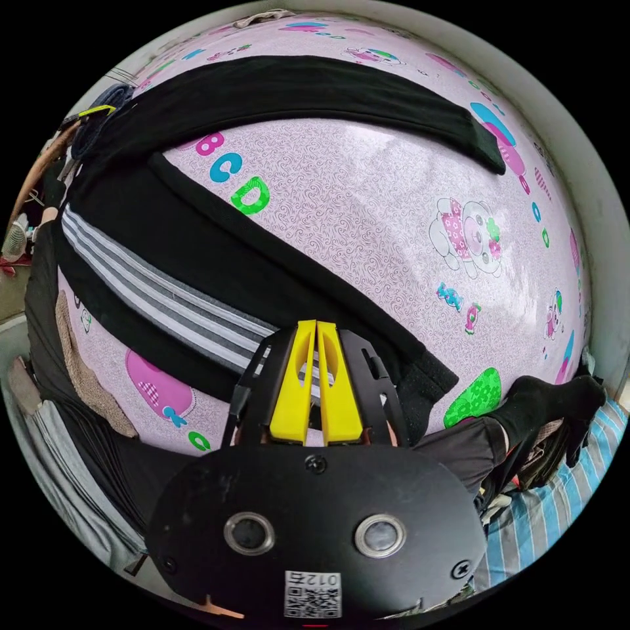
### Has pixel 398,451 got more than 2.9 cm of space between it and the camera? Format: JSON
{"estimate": true}

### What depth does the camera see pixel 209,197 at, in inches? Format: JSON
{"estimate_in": 6.6}

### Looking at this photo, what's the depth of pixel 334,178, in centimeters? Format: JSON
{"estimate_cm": 17.3}

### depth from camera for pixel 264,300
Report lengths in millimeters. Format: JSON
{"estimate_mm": 193}

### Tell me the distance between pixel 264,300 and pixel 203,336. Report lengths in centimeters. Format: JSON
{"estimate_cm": 9.1}

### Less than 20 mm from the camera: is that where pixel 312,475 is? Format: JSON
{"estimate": false}

